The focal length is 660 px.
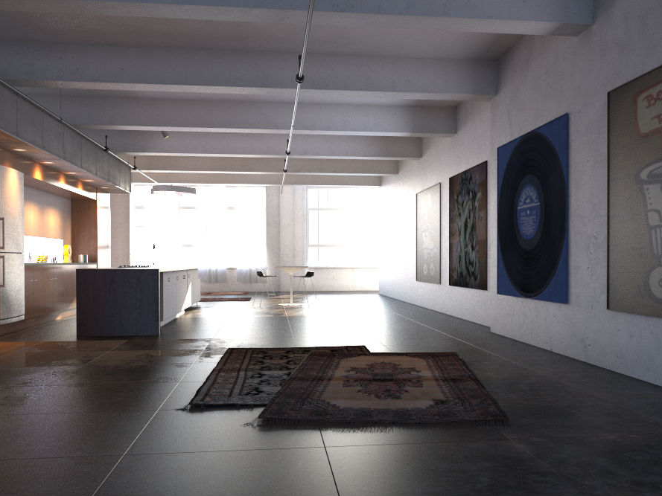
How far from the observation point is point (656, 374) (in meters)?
5.48

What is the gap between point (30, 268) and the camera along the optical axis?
35.6 ft

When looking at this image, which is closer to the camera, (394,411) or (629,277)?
(394,411)

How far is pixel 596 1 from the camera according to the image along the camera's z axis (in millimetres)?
6609

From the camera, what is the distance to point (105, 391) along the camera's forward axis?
214 inches

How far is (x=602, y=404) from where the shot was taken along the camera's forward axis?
4.75m

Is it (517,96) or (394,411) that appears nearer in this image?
(394,411)

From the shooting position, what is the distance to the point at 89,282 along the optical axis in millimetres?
9532

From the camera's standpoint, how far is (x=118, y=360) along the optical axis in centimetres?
716

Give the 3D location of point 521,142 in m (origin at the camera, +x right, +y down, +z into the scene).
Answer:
(2.49, -1.38, 8.56)

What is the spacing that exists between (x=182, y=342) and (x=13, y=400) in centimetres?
362

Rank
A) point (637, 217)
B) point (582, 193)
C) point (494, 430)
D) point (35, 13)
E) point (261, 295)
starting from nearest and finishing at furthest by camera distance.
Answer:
1. point (494, 430)
2. point (637, 217)
3. point (582, 193)
4. point (35, 13)
5. point (261, 295)

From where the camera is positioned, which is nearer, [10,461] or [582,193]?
[10,461]

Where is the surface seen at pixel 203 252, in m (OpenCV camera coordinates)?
(-4.41, 0.16, 23.11)

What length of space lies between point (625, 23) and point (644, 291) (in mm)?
2494

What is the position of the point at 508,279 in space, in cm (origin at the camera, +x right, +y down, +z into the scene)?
(245, 44, 897)

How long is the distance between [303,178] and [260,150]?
19.3 feet

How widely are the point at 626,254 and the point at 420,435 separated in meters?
3.15

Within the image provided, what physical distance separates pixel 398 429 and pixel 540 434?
87 centimetres

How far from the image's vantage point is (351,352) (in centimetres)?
746

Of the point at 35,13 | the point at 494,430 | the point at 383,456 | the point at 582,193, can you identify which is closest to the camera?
the point at 383,456

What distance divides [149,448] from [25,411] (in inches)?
58.6

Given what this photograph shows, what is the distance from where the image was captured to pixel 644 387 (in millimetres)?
5376
